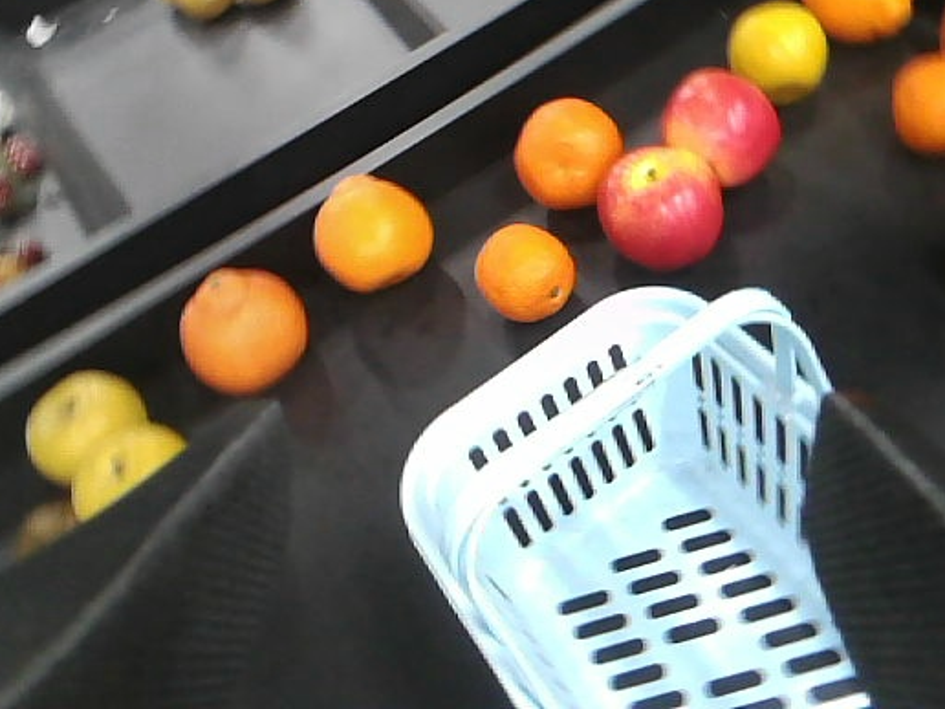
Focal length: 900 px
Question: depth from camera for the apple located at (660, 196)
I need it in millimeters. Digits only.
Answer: 652

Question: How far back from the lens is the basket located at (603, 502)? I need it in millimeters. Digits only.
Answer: 577

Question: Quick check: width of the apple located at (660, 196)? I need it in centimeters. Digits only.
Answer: 9.2

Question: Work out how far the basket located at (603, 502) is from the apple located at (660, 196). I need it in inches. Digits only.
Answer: 8.5

